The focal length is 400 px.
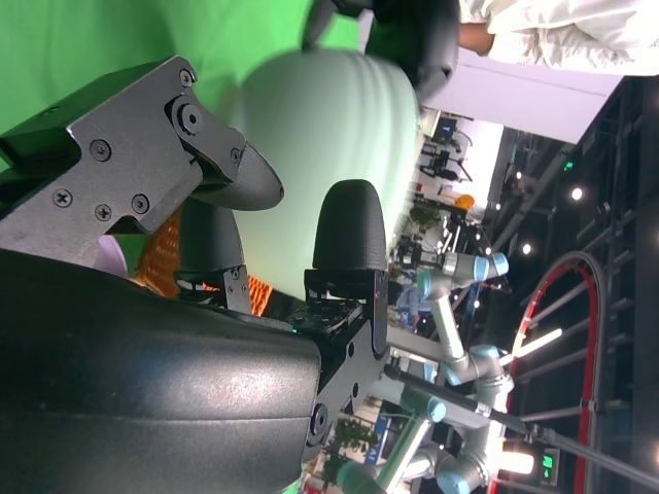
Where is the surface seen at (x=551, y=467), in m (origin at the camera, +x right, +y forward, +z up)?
(2.449, 4.473, -2.514)

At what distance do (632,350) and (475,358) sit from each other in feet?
9.465

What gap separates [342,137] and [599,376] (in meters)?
4.451

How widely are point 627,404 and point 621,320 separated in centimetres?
79.8

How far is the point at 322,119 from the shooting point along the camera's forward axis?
233 millimetres

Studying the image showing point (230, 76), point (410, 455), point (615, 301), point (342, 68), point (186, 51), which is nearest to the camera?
point (342, 68)

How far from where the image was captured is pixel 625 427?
11.530 feet

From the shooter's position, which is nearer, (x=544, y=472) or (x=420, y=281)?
(x=420, y=281)

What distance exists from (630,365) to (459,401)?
366.4 cm

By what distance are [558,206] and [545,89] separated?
11.054 ft

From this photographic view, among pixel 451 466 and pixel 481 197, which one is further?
pixel 481 197

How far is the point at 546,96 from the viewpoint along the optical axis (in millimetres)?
2349

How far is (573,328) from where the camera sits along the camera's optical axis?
4498 millimetres

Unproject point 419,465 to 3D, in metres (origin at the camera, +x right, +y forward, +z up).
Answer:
(0.334, 1.565, -0.868)

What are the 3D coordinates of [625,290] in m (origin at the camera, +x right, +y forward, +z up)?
(2.898, 3.942, -0.446)

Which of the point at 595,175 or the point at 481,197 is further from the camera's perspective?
the point at 481,197

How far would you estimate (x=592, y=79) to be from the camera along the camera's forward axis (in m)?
2.177

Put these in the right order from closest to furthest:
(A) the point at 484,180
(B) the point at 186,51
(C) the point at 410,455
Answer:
(B) the point at 186,51 → (C) the point at 410,455 → (A) the point at 484,180

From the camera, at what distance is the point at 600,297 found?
399.1 centimetres

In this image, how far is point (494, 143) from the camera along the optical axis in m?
5.694

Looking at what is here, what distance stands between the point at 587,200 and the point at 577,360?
6.142ft

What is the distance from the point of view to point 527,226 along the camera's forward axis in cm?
553.2

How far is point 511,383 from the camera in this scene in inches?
65.28
